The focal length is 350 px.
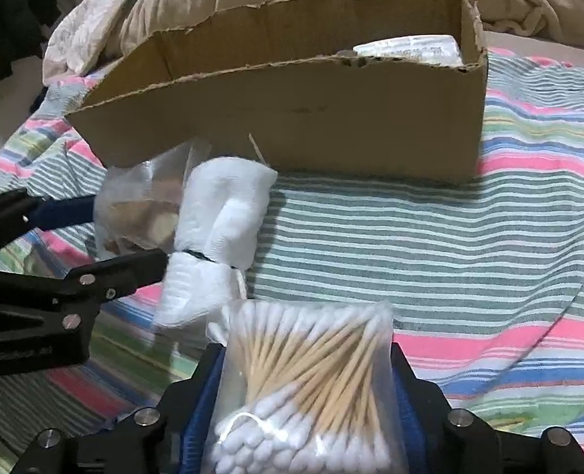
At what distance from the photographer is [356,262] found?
15.5 centimetres

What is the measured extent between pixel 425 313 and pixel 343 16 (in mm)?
199

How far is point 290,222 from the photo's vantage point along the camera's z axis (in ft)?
0.574

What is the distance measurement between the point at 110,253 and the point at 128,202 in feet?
0.114

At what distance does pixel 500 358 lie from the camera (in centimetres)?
10.3

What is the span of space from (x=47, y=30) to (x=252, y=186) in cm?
191.0

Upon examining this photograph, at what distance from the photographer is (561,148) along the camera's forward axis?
14.8cm

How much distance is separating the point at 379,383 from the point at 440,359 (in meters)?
0.039

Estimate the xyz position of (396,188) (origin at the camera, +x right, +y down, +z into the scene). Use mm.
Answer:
(52, -25, 167)

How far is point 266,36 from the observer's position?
23.6cm

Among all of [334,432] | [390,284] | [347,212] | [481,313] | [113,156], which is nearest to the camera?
[334,432]

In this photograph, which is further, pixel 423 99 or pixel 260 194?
pixel 260 194

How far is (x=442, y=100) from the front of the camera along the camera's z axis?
0.396 ft

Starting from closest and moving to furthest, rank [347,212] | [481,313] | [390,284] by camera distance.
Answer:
[481,313], [390,284], [347,212]

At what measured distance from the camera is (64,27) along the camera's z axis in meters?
0.629

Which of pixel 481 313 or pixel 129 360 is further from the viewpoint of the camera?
pixel 129 360

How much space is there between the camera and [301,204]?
0.178 meters

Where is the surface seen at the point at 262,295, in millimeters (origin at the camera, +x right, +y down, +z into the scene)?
(-14, 28, 163)

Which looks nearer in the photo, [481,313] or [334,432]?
[334,432]

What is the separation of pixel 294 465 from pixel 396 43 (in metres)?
0.157

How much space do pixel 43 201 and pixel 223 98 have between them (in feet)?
0.415

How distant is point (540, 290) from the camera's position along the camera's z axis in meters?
0.113

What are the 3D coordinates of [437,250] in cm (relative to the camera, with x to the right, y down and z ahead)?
(6.4, 0.6, 14.5)
